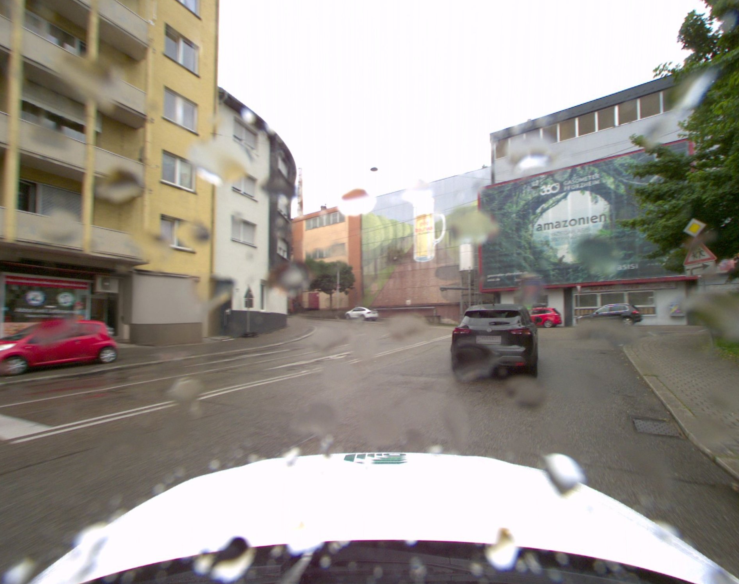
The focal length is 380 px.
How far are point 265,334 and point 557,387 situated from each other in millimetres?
18427

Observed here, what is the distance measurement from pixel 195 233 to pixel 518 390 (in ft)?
55.8

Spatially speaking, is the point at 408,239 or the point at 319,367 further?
the point at 408,239

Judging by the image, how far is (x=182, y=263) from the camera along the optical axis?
59.5 feet

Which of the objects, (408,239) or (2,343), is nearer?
(2,343)

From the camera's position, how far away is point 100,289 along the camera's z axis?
15.0 metres

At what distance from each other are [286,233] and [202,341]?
10.8 metres

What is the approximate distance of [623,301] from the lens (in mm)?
28115

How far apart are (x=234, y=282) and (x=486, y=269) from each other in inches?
935

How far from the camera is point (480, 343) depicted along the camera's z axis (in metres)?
7.76

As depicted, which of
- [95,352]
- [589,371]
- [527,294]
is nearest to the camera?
[589,371]

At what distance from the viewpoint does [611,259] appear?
1174 inches

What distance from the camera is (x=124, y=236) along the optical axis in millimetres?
14816

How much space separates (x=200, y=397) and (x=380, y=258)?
159 feet

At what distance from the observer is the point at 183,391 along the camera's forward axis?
24.8ft

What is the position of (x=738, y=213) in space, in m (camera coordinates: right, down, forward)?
(11.09, -2.31, 11.53)

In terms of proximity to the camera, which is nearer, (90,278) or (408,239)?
(90,278)

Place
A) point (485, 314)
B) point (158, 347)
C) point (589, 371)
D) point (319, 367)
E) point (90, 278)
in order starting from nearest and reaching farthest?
point (485, 314) < point (589, 371) < point (319, 367) < point (90, 278) < point (158, 347)

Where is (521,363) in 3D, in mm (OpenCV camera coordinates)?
(2999, 1395, 7460)

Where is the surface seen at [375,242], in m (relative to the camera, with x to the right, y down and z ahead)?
(0.86, -6.96, 55.46)

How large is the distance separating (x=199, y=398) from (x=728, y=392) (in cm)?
876

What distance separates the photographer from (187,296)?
18696mm

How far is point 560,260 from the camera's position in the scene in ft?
105
